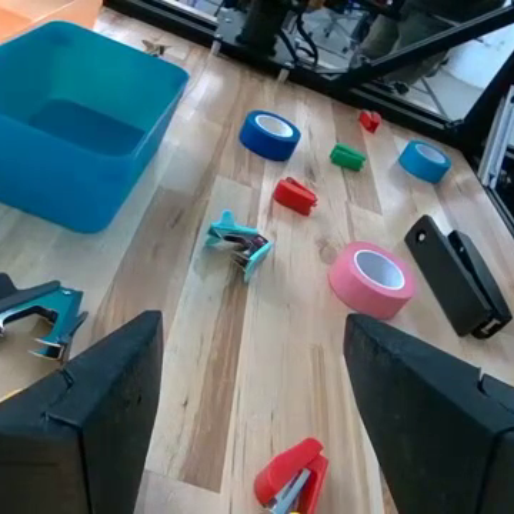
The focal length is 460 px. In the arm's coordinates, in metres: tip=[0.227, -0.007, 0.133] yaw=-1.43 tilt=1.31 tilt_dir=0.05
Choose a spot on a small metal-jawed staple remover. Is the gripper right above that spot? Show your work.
Small metal-jawed staple remover: at (33, 310)
Where the gripper would land: below the image
Gap right in the image ≈ -0.071 m
Gap up in the image ≈ 0.099 m
Image right, in the arm's axes = (cos(yaw), sin(yaw)) = (cos(-1.43), sin(-1.43)) = (0.140, -0.990)
Image up, in the arm's axes = (-sin(yaw), cos(yaw)) = (0.990, 0.140)
Move = gap right · image right + gap up · image up = -0.071 · (0.140, -0.990) + 0.099 · (0.990, 0.140) = (0.088, 0.084) m
Goal = tip + move = (0.227, -0.007) + (0.088, 0.084) = (0.315, 0.077) m
Distance to move = √(0.088² + 0.084²) = 0.122 m
Lined up (within 0.02 m)? 0.122 ≥ 0.02, so no
